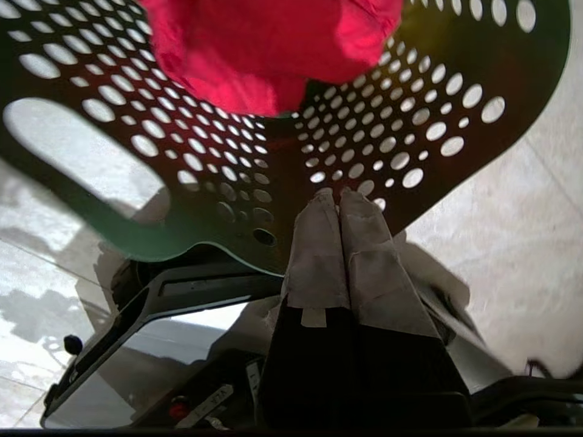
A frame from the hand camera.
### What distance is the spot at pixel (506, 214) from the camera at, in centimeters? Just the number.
71.2

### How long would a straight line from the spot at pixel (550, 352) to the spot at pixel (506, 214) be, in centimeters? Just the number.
36.6

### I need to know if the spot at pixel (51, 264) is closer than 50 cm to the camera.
No

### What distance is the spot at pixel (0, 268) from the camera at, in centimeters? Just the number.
63.5

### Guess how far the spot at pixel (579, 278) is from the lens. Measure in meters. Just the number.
0.777

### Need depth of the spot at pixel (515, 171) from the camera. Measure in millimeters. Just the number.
684

